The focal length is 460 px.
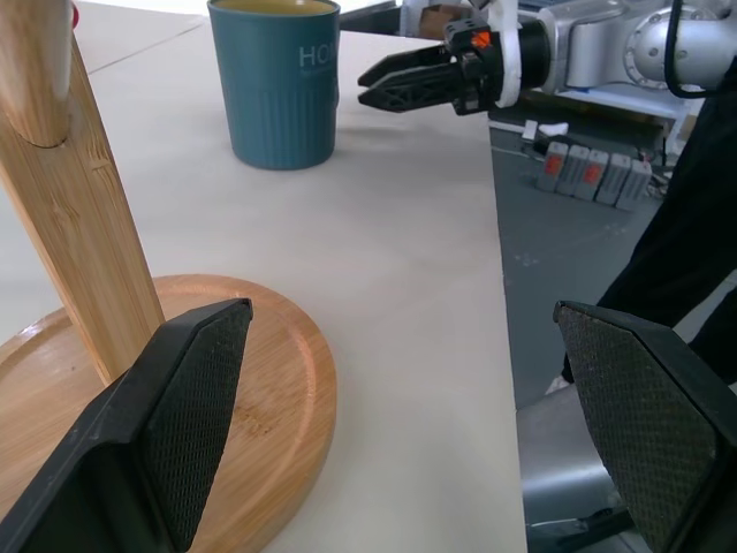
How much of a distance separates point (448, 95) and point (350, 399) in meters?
0.253

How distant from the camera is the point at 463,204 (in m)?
0.296

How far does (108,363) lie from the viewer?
0.127m

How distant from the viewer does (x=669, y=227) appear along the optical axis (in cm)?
83.5

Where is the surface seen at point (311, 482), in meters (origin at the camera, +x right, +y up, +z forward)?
(-0.018, -0.065, 0.144)

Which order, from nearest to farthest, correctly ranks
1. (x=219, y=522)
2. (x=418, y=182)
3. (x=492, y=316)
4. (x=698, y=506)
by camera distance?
(x=698, y=506), (x=219, y=522), (x=492, y=316), (x=418, y=182)

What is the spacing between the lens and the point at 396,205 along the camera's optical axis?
288 mm

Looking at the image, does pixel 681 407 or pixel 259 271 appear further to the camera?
pixel 259 271

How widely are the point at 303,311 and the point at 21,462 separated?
0.343 feet

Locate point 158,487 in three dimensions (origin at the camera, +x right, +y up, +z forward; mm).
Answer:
(-28, -29, 61)

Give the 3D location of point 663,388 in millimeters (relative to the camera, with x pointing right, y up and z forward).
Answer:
(44, -17, 67)

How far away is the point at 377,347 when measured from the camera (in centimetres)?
19.6

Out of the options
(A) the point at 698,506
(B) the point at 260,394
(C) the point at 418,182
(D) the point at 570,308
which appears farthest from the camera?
(C) the point at 418,182

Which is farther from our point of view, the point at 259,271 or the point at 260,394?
the point at 259,271

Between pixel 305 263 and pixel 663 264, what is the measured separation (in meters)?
0.865

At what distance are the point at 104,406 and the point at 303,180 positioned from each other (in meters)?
0.255

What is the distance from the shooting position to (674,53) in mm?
314

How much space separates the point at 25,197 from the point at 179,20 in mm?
644

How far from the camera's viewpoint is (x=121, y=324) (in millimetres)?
123

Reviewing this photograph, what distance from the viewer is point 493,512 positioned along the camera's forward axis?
14.6cm

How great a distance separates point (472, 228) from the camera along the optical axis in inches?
10.90

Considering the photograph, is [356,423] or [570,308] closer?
[570,308]

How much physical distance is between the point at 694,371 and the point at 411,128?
341 millimetres
